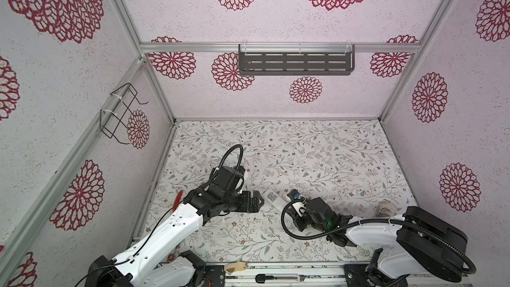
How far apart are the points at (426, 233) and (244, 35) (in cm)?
88.7
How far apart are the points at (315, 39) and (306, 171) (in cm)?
57.9
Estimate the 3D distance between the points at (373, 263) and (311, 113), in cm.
80.1
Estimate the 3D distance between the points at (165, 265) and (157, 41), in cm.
85.0
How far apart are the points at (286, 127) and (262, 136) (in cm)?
14.8
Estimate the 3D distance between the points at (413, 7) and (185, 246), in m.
1.24
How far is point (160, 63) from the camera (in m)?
1.01
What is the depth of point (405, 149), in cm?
110.1
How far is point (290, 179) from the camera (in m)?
1.00
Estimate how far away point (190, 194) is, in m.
0.56
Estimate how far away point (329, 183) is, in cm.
98.9
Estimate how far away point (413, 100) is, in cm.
104.3
